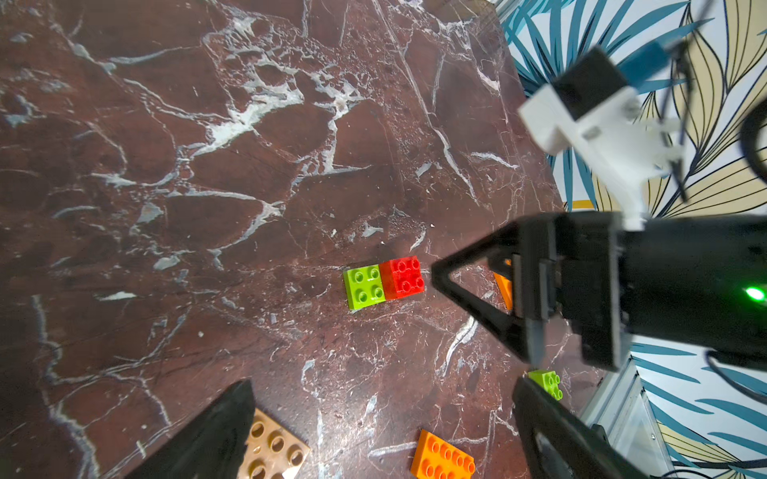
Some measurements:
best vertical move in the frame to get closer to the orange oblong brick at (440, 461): down
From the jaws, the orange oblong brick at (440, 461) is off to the right as seen in the photo.
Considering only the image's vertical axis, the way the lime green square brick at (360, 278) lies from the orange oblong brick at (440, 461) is up.
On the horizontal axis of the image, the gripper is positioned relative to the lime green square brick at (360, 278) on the right.
